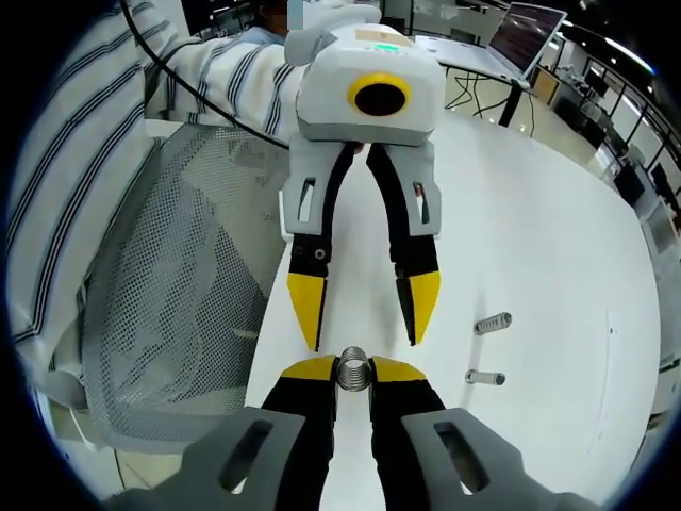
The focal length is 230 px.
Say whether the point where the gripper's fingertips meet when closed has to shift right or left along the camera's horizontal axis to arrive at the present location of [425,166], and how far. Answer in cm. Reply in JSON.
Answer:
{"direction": "right", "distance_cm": 4.4}

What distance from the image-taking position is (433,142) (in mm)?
350

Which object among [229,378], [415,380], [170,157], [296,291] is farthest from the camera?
[229,378]

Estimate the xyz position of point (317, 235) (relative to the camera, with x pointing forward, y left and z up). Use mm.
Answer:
(124, 18, 14)

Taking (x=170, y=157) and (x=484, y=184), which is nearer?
(x=170, y=157)

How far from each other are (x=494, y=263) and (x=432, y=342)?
0.13 metres

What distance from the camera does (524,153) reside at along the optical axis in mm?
350

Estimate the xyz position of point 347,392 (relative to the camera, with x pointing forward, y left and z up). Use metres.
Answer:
(0.198, 0.002, -0.132)

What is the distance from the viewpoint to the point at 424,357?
209 millimetres

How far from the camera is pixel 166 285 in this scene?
0.17m

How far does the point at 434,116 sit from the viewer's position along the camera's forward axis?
3.59 inches

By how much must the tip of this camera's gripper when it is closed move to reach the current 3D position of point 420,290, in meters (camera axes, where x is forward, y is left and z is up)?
(0.004, -0.038, 0.044)

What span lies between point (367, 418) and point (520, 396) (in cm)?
18.9

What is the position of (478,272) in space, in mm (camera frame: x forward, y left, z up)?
(245, -158, -14)

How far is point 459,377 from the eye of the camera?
196mm

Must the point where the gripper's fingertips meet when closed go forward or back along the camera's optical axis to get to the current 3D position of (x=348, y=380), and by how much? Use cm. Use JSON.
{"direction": "back", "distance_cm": 2.5}

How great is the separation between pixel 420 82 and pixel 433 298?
0.387 feet

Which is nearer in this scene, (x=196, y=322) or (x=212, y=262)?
(x=196, y=322)

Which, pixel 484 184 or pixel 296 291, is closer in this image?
pixel 296 291

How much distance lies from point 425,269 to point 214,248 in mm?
222

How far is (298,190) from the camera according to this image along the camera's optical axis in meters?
0.12

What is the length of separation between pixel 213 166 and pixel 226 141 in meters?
0.04

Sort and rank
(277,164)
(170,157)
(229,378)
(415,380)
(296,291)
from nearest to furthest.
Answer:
1. (415,380)
2. (296,291)
3. (170,157)
4. (229,378)
5. (277,164)

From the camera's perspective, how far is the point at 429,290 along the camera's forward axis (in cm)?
13.0

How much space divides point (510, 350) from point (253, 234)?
349mm

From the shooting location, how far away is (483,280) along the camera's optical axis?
0.24 meters

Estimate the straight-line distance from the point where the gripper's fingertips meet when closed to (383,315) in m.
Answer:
0.11
